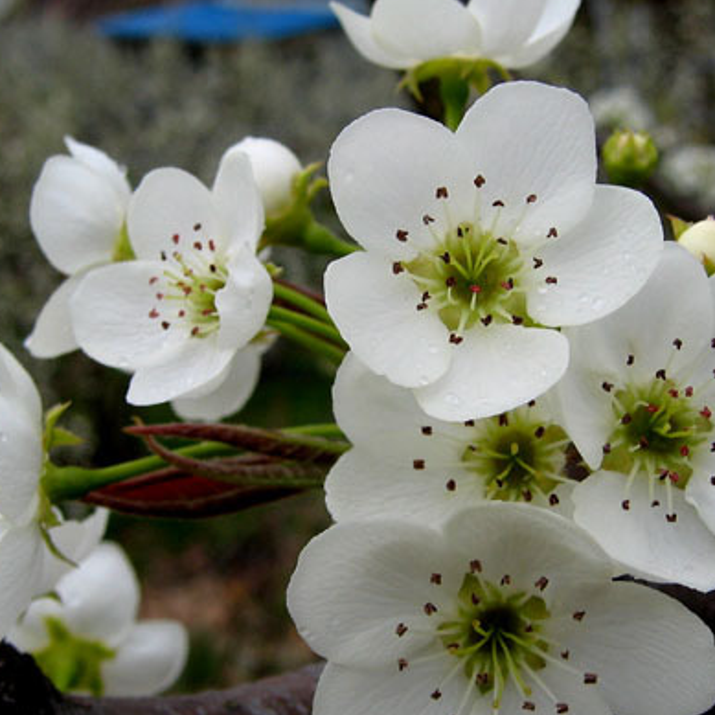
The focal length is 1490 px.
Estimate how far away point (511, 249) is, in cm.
13.9
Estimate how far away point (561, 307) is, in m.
0.131
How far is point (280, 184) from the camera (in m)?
0.156
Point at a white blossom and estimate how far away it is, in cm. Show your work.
Location: (491, 660)
Edge pixels: (293, 616), (704, 708)
Apparent size = sqrt((704 - 293)^2 + (708 - 616)^2) = 421 px
Real size: about 3.6 cm
Distance from the camera = focal length * real size / apparent size = 1490 * 3.6 / 421 = 12.7 cm
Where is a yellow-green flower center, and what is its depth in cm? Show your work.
Location: (497, 635)
Edge pixels: (476, 572), (524, 693)
Apparent size = sqrt((524 - 476)^2 + (693 - 572)^2) = 130 px
Real size: about 1.1 cm
Distance from the camera = focal length * real size / apparent size = 1490 * 1.1 / 130 = 12.6 cm
